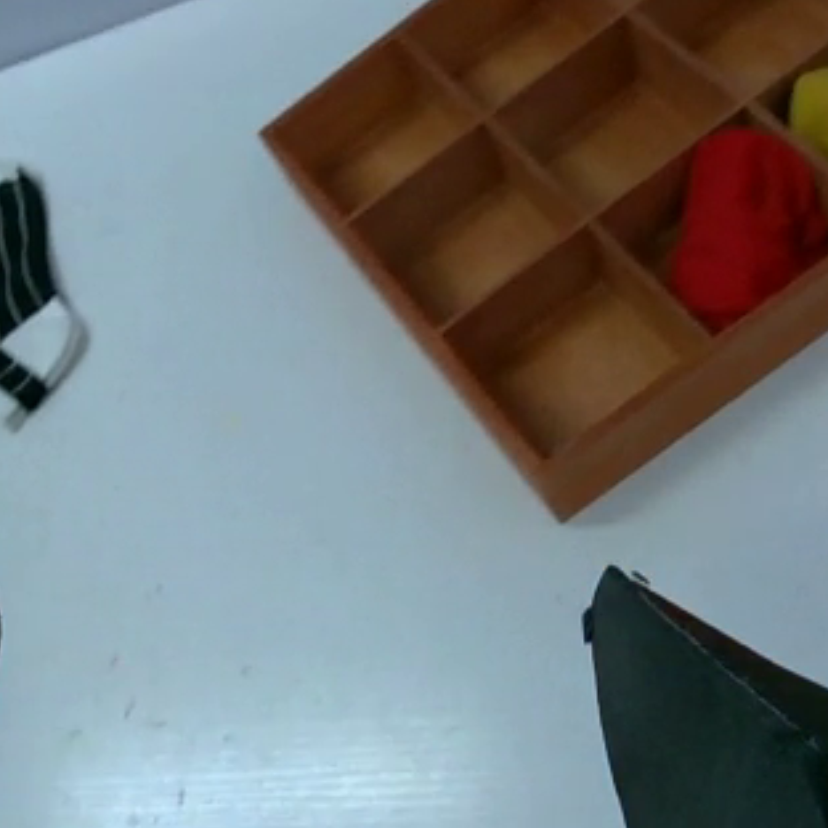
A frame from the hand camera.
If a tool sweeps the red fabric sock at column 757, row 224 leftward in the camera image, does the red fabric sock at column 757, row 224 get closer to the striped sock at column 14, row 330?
Yes.

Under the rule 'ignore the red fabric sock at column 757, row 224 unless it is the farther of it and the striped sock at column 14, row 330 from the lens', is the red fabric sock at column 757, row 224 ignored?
Yes.

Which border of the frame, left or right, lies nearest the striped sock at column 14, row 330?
Left.

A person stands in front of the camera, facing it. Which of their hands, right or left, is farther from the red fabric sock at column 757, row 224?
Right.

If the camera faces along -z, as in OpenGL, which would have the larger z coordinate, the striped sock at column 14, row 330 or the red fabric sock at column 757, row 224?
The red fabric sock.

